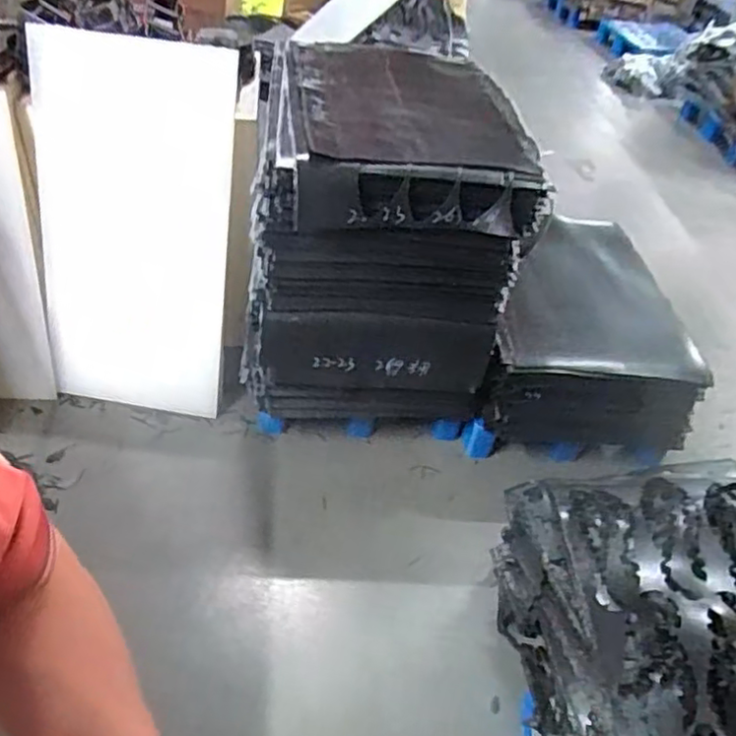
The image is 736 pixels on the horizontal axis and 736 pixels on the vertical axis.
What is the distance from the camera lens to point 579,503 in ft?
4.112

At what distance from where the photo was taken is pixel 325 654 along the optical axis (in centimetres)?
134.6

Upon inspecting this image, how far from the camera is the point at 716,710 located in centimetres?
93.7

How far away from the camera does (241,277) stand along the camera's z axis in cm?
186.3

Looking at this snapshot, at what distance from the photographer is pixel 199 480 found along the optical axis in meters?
1.635

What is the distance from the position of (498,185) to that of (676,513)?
2.440ft

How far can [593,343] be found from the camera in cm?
183.8

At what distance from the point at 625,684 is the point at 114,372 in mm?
1501

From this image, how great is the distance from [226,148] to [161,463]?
33.54 inches

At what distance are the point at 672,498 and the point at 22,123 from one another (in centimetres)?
172.8

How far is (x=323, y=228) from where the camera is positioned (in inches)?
56.29

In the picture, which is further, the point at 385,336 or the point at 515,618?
the point at 385,336

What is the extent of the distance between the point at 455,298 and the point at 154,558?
0.947 meters

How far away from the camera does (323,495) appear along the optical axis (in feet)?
5.438

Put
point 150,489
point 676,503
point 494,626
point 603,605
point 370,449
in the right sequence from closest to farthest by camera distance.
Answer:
1. point 603,605
2. point 676,503
3. point 494,626
4. point 150,489
5. point 370,449

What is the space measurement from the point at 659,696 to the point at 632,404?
87.6 centimetres

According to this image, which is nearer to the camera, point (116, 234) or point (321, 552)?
point (321, 552)

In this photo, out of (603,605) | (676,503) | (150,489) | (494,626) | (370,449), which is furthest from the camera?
(370,449)

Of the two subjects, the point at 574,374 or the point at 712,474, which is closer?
the point at 712,474

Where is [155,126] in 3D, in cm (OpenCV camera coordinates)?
(-55.6, -60.2, 172.4)

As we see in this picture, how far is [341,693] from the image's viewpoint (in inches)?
50.98

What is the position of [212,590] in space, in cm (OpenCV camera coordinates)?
(-37.1, 53.1, 142.0)

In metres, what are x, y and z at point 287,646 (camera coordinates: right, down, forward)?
(-0.185, 0.636, 1.354)
